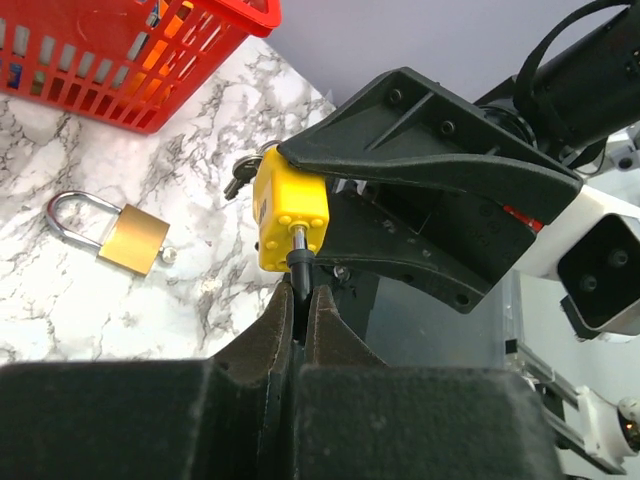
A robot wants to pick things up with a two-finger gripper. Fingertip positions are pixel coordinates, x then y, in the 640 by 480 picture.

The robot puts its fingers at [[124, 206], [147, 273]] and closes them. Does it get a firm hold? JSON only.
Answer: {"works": false, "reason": "finger_hits_object"}

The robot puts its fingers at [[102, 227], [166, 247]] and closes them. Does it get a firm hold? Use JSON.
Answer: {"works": true}

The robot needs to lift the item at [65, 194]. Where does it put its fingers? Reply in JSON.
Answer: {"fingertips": [[85, 265], [124, 197]]}

